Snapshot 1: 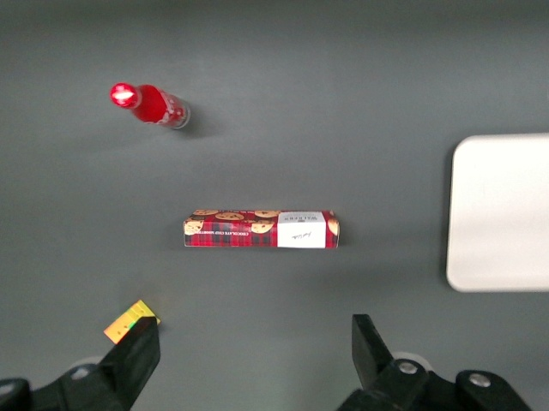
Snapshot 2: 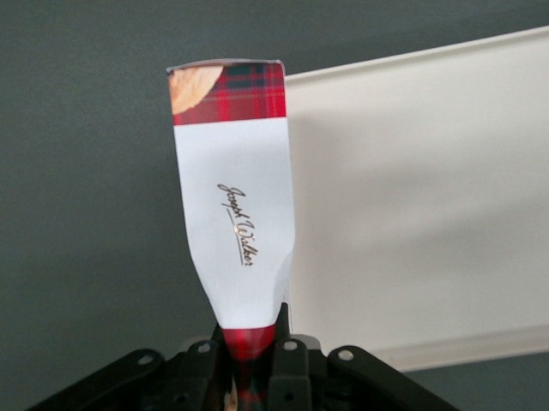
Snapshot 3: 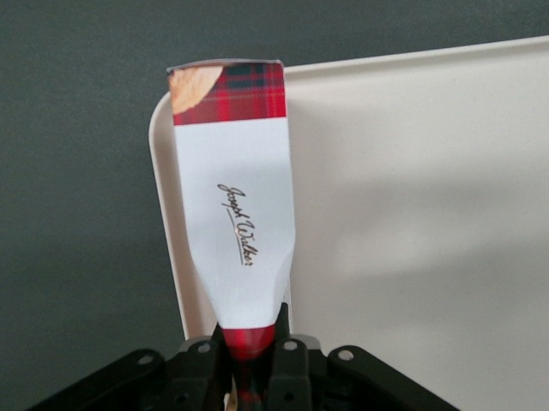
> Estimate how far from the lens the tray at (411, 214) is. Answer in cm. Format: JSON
{"estimate_cm": 20.6}
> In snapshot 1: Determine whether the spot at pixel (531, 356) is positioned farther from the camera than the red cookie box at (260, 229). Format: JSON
{"estimate": true}
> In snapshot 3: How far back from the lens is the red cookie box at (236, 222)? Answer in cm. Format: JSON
{"estimate_cm": 11.0}
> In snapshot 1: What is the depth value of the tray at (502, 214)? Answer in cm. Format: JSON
{"estimate_cm": 56.1}
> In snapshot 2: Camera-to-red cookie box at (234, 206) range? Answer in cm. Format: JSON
{"estimate_cm": 11.1}
